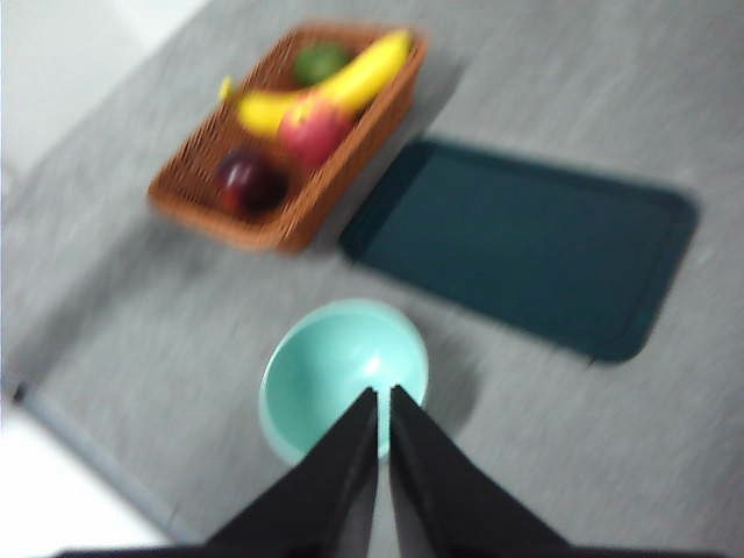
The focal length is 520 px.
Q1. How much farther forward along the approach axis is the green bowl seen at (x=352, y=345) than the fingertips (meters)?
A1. 0.258m

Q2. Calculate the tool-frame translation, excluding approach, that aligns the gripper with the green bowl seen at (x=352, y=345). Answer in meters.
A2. left: 0.023m, down: 0.126m

